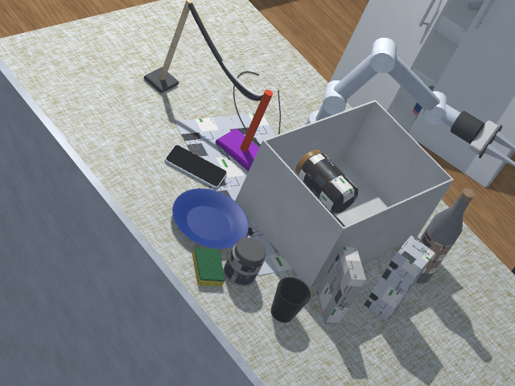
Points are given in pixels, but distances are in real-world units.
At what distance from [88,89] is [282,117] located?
53.9 centimetres

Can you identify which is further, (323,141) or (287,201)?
(323,141)

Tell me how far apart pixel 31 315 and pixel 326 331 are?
28.75 inches

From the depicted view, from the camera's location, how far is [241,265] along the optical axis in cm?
265.9

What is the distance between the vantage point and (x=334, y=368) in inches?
103.82

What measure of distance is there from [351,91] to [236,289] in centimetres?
67.9

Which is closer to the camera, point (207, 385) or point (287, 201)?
point (207, 385)

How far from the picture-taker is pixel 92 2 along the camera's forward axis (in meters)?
4.540

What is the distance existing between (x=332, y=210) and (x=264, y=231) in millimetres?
186

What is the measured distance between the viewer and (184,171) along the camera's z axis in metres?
2.905

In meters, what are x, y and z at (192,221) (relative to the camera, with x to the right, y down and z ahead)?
(-0.156, 0.069, 2.799)

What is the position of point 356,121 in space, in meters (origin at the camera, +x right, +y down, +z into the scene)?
(0.257, -0.187, 3.006)

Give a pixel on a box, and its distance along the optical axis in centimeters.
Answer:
[399, 278], 269.9 centimeters

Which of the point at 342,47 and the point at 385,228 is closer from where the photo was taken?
the point at 385,228

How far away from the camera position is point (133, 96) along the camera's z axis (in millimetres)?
3046

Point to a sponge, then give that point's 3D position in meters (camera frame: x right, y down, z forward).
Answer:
(208, 267), at (-0.113, 0.172, 2.688)

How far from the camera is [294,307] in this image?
2.626 meters

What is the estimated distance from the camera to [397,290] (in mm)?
2721

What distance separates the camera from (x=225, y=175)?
2.940 meters
